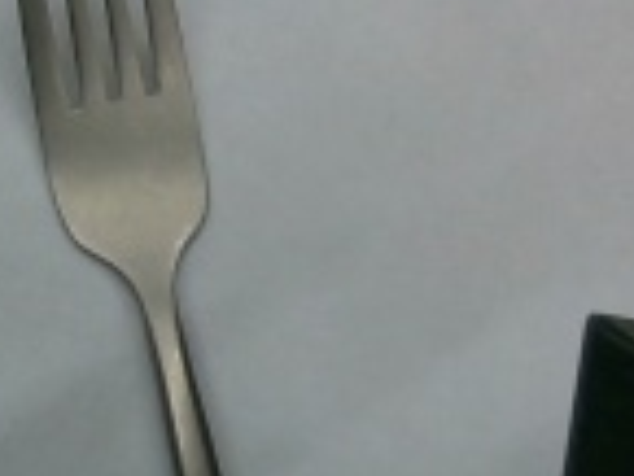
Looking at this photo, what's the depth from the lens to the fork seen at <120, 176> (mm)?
It's roughly 140 millimetres from the lens.
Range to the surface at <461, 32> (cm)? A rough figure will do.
Roughly 16 centimetres.
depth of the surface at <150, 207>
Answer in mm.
Looks like 140 millimetres.
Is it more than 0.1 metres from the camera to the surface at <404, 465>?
Yes.
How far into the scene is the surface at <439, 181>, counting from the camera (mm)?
Maybe 151 millimetres.
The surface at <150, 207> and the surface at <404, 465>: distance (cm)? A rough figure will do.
I'd say 5 centimetres.
